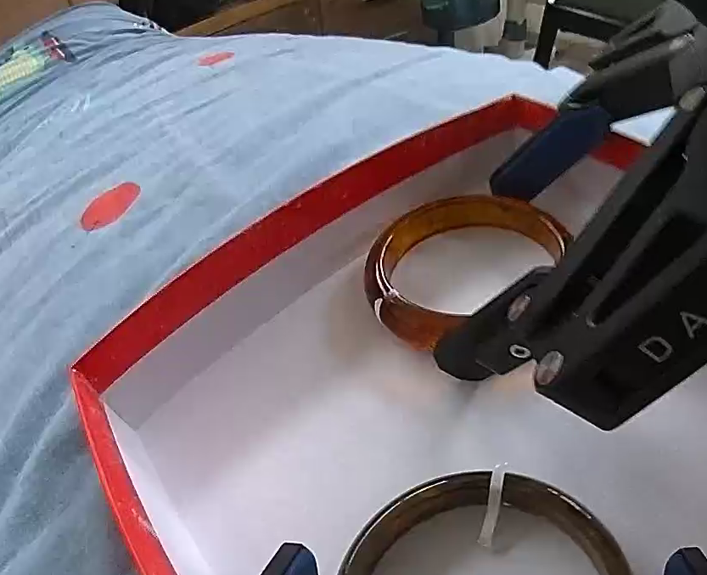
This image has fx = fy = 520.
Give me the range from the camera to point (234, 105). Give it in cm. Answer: Looks like 37.4 cm.
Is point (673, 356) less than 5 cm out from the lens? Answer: no
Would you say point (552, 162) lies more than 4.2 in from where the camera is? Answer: yes
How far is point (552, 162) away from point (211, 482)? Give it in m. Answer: It's about 0.157 m.
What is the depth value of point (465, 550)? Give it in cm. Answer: Maybe 11.5 cm.
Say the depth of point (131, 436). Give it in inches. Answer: Point (131, 436) sits about 6.5 in away.
